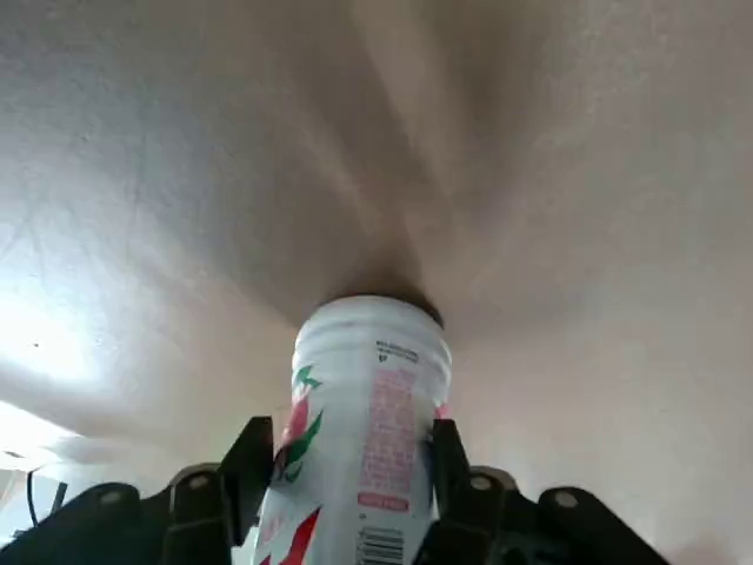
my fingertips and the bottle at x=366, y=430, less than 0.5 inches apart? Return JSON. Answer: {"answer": false}
